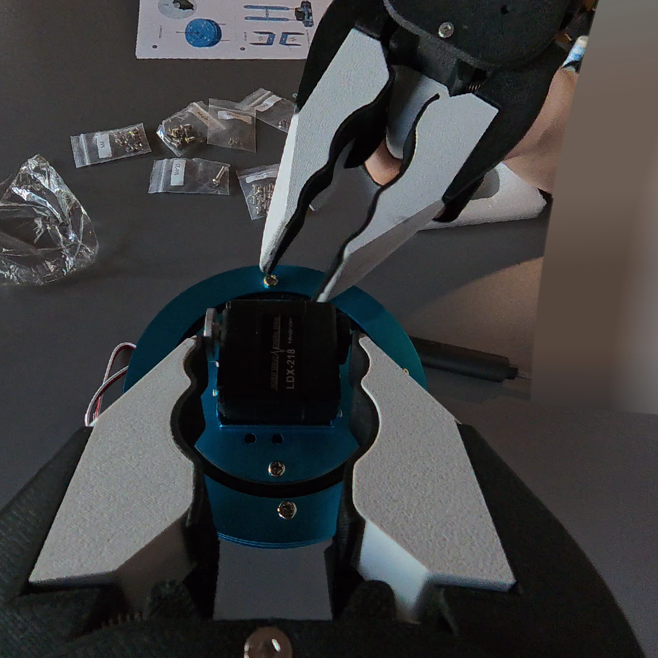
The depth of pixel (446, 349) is 0.255 meters.
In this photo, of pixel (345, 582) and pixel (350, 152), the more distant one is pixel (350, 152).
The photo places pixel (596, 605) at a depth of 0.059 meters.
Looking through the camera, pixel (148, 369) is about 0.151 meters away.
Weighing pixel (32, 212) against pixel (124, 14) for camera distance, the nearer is pixel (32, 212).
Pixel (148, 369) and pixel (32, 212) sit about 0.221 meters from each other.
